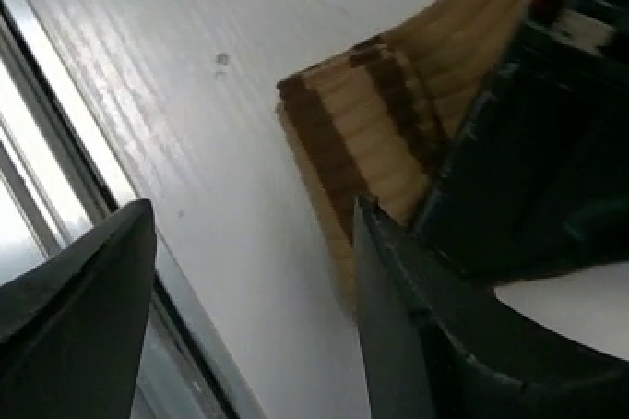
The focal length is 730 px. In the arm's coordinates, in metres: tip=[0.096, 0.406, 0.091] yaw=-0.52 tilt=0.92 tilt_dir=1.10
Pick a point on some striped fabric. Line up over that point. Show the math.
Striped fabric: pixel (369, 115)
Spot straight below the gripper: (278, 198)
Gap right in the image: about 0.027 m
Gap up in the image: about 0.025 m
Image right, in the arm's axes = (cos(yaw), sin(yaw)) = (cos(-0.52), sin(-0.52)) = (0.868, -0.497)
Image up, in the arm's axes = (-sin(yaw), cos(yaw)) = (0.497, 0.868)
Move = gap right * image right + gap up * image up = 0.027 * (0.868, -0.497) + 0.025 * (0.497, 0.868) = (0.036, 0.008) m
New position = tip + move = (0.096, 0.406) + (0.036, 0.008) = (0.132, 0.414) m
Distance to move = sqrt(0.036^2 + 0.008^2) = 0.037 m
Lined up before the move (within 0.02 m)? 0.037 >= 0.02, so no
